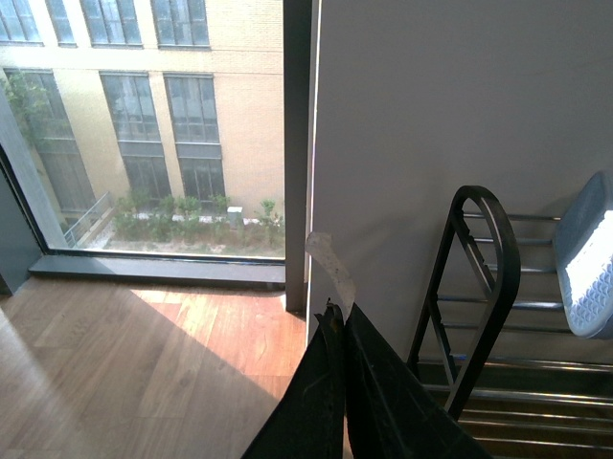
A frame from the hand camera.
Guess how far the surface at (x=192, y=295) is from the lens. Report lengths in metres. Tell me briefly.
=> Measured from the camera, the surface at (x=192, y=295) is 1.156 metres away.
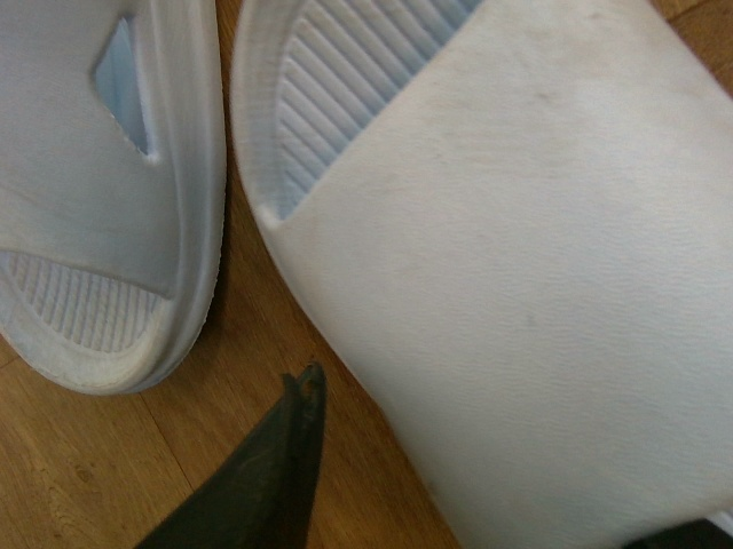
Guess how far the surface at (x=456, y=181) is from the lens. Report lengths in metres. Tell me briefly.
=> Measured from the camera, the surface at (x=456, y=181) is 0.071 metres away.
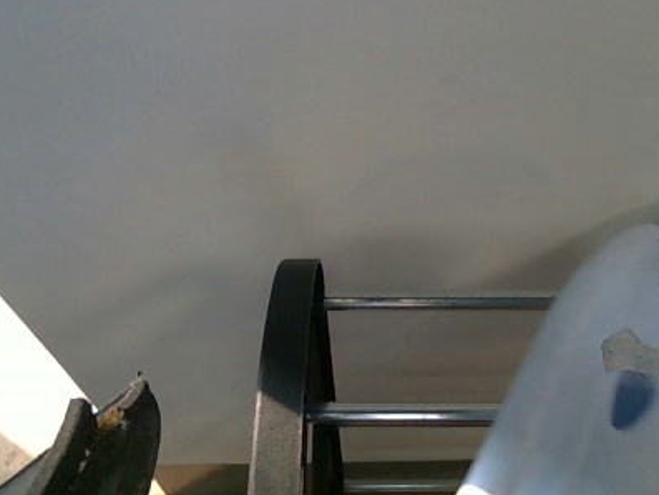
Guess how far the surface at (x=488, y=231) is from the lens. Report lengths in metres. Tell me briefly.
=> Measured from the camera, the surface at (x=488, y=231) is 0.314 metres away.
